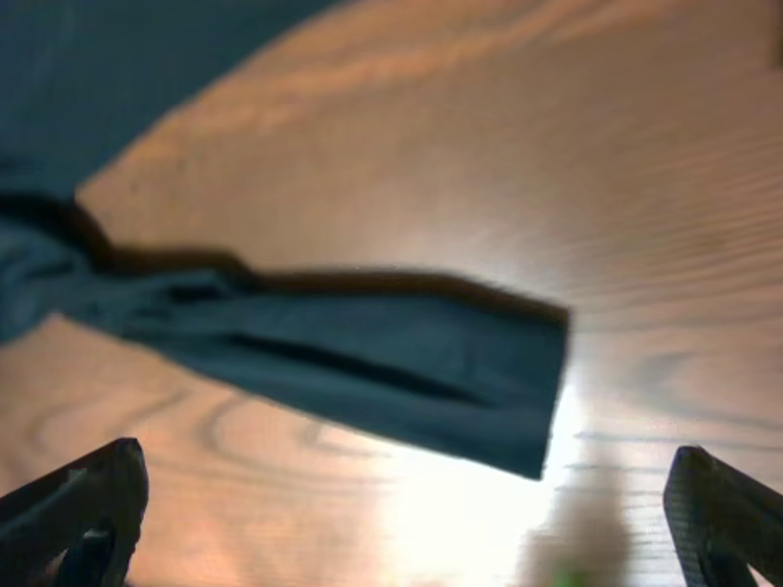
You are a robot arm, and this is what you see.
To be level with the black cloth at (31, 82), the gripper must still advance 34 centimeters.
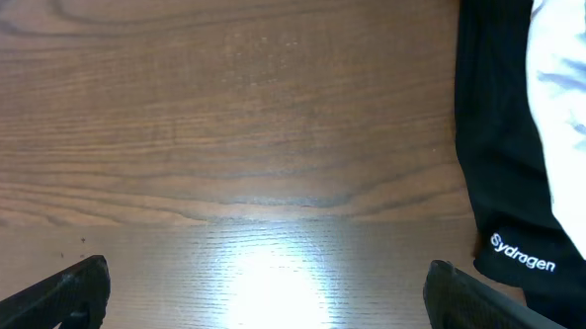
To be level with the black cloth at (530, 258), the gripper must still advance 12 centimeters.
